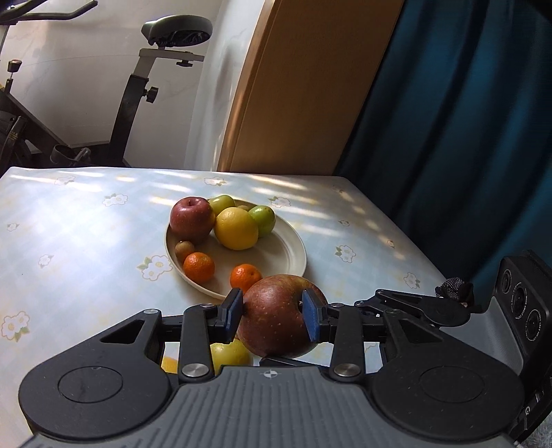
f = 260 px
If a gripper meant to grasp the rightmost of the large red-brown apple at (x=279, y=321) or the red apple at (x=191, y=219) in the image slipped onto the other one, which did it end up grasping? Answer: the red apple
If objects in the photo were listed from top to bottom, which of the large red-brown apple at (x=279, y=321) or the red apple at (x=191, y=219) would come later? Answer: the large red-brown apple
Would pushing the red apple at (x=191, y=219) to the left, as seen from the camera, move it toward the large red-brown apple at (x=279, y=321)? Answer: no
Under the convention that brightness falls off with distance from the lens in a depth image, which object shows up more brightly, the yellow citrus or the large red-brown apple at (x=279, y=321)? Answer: the large red-brown apple
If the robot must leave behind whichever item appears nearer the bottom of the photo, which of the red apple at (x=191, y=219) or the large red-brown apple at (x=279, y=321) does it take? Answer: the red apple
